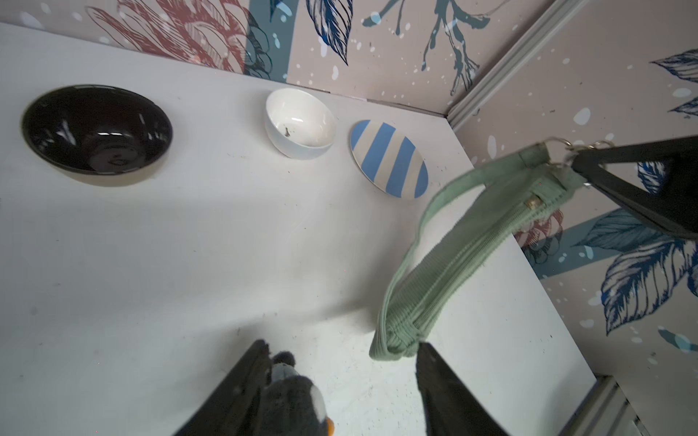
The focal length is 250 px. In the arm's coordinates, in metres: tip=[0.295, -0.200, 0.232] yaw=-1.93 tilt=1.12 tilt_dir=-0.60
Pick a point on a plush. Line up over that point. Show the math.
Plush: at (291, 404)
Spot straight below the gripper: (252, 376)
Gap right in the picture ≈ 0.015 m
Gap up in the picture ≈ -0.019 m
Picture right, in the arm's axes = (cos(yaw), sin(yaw)) = (cos(-1.93), sin(-1.93)) = (-0.352, -0.936)
Picture up, in the arm's axes = (-sin(yaw), cos(yaw)) = (0.936, -0.352)
Move = gap right × picture right + gap up × picture up = 0.015 × (-0.352, -0.936) + (-0.019) × (0.936, -0.352) = (-0.023, -0.007) m
Target = tip + move = (0.295, -0.200) + (-0.023, -0.007) = (0.272, -0.207) m
Length of the move = √((-0.023)² + (-0.007)²) = 0.024 m
Already lined up (within 0.02 m)? 0.024 ≥ 0.02, so no
